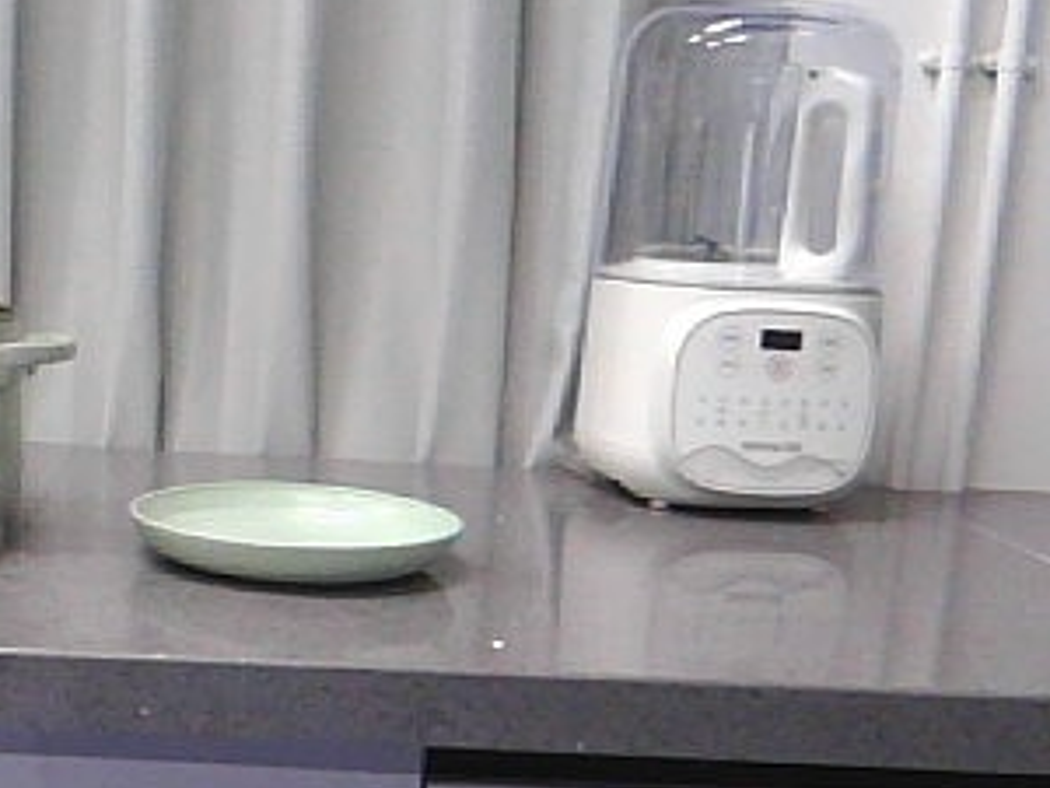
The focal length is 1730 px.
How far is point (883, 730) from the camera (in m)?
0.836
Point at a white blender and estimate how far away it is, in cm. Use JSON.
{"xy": [726, 390], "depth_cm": 123.1}
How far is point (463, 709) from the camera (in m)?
0.825
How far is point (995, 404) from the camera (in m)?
1.468
